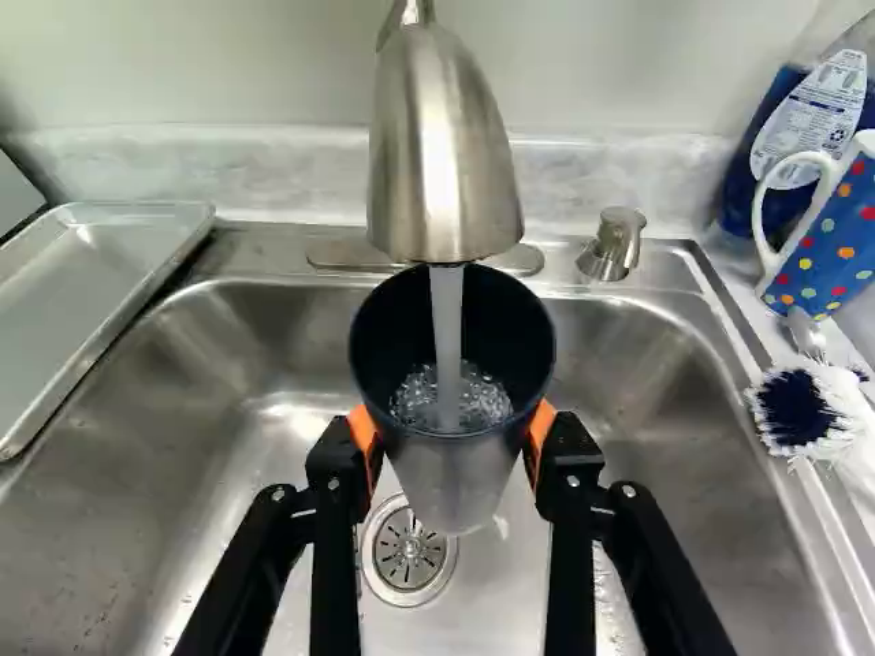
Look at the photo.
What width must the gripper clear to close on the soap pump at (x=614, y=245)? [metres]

Approximately 0.045 metres

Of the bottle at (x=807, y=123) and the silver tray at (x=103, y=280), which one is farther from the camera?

The silver tray

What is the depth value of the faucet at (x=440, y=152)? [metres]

Approximately 0.095 metres

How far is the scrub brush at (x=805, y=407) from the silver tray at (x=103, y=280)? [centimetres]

Approximately 63.0 centimetres

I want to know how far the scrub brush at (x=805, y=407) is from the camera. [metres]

Approximately 0.204 metres

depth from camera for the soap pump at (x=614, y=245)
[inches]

Approximately 12.5 inches

